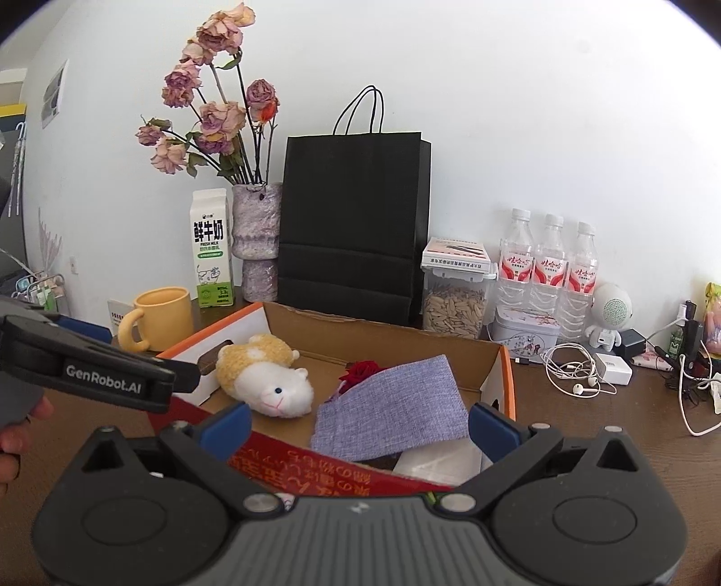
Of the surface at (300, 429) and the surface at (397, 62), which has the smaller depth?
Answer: surface at (300, 429)
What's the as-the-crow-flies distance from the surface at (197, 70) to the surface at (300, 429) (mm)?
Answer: 569
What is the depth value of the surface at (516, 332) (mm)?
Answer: 469
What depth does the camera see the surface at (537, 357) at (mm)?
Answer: 469
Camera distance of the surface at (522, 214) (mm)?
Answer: 497
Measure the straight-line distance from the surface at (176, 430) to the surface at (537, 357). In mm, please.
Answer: 507
